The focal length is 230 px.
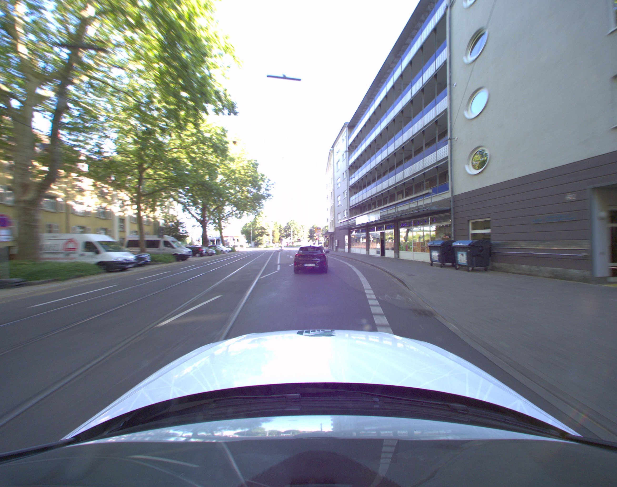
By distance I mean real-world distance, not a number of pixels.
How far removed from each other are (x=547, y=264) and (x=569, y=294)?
9.63 feet

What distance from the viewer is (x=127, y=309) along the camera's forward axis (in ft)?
18.6

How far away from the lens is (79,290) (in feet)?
28.5

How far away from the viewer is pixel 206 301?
6237 millimetres

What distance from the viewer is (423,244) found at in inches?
618

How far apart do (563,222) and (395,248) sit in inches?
455

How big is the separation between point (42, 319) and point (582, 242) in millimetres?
14763

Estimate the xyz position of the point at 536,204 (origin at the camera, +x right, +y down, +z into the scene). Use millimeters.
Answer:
(8383, -1382, 8659)

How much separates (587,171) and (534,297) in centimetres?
479

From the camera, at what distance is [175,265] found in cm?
1939

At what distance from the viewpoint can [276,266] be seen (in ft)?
49.8

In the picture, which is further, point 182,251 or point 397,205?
point 182,251

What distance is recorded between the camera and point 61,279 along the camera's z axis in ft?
34.8

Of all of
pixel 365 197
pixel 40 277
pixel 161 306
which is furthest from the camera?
pixel 365 197

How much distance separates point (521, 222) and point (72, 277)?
2027cm

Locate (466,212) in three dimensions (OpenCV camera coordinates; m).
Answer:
(7.94, -1.51, 11.95)

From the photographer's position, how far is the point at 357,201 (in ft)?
93.0

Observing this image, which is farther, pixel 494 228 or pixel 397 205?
pixel 397 205

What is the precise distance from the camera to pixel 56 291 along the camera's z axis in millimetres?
8654

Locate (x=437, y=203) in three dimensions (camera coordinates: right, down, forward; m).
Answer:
(7.57, -2.34, 14.05)

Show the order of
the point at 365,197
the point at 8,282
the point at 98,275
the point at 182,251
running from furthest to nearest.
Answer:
the point at 365,197
the point at 182,251
the point at 98,275
the point at 8,282

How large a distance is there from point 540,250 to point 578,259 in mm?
1104

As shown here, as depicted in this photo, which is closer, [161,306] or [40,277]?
[161,306]
